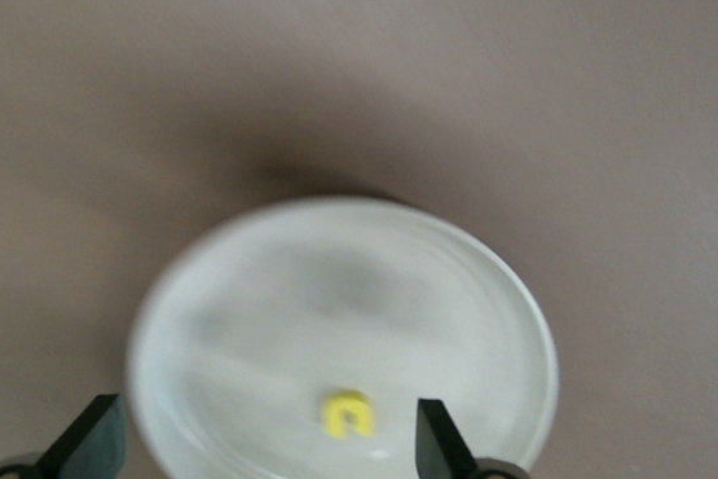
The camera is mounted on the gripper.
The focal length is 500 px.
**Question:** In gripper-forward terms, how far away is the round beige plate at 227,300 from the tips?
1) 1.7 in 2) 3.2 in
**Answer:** 2)

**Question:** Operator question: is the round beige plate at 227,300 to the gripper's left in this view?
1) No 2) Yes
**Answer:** 2)

